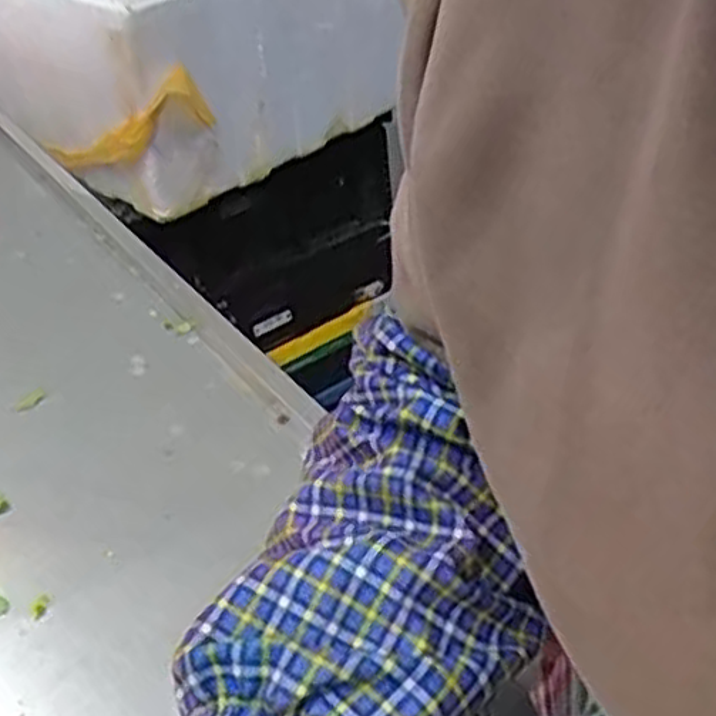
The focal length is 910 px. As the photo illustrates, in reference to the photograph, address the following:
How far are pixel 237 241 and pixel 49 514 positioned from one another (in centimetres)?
100.2

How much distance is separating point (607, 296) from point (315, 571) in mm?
150

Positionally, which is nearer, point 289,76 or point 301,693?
point 301,693

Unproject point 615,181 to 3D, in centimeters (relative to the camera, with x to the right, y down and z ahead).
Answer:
(6.1, -4.2, 21.4)

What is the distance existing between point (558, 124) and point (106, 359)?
1.821 ft

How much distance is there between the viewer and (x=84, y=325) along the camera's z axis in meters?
0.771

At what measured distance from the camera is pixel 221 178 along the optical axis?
1.296 metres

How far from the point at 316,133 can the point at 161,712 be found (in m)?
1.096

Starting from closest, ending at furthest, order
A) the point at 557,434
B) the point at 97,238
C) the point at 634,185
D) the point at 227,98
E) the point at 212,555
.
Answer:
1. the point at 634,185
2. the point at 557,434
3. the point at 212,555
4. the point at 97,238
5. the point at 227,98

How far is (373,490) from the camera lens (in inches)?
13.42

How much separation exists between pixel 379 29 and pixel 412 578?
128.7 centimetres

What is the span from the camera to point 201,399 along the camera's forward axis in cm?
66.6

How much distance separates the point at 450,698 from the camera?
292 millimetres

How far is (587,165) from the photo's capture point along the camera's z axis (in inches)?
8.82

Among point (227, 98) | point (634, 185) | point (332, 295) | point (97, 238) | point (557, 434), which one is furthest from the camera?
point (332, 295)

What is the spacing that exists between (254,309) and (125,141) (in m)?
0.509

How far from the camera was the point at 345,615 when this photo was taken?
306 millimetres

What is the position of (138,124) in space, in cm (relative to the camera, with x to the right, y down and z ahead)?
(-28.3, -30.1, 114.6)

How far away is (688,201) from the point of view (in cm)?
18.7

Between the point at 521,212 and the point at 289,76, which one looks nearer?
the point at 521,212

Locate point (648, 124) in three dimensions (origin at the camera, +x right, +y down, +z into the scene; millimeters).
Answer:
(65, -52, 204)

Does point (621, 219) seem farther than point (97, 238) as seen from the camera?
No

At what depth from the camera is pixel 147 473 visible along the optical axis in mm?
612
